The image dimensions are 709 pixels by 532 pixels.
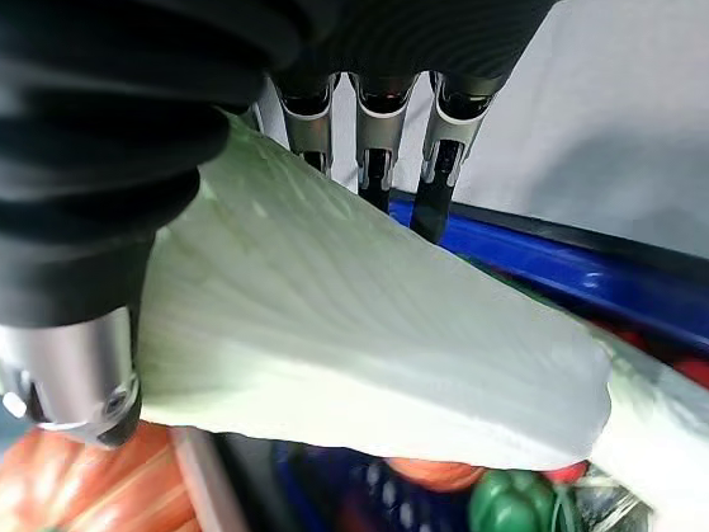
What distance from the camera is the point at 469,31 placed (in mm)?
79

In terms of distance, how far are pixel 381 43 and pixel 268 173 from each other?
0.125ft

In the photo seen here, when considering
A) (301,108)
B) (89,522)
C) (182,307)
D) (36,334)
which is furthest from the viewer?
(89,522)

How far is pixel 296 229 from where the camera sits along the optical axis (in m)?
0.100

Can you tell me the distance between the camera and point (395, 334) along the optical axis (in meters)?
0.111

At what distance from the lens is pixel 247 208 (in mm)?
94

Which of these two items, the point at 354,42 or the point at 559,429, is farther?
the point at 559,429

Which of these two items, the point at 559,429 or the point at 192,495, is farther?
the point at 192,495

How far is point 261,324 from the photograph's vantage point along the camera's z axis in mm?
93

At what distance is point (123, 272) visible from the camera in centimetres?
6.6

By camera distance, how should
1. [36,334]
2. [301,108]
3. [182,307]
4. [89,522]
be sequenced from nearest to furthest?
1. [36,334]
2. [182,307]
3. [301,108]
4. [89,522]

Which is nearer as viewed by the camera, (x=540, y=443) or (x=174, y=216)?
(x=174, y=216)

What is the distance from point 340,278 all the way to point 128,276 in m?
0.049

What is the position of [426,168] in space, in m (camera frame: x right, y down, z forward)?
(0.027, -0.036, 0.156)

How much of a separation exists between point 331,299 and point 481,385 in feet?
0.201

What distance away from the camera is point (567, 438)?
0.506ft

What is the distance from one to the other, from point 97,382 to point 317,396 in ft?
0.172

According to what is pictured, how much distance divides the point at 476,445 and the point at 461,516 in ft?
1.246

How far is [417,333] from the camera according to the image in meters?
0.115

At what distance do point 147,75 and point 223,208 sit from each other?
43 mm

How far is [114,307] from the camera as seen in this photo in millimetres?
68

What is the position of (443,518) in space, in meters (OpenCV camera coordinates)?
(0.097, 0.278, 0.431)

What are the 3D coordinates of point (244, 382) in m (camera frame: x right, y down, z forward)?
(-0.028, 0.029, 0.099)
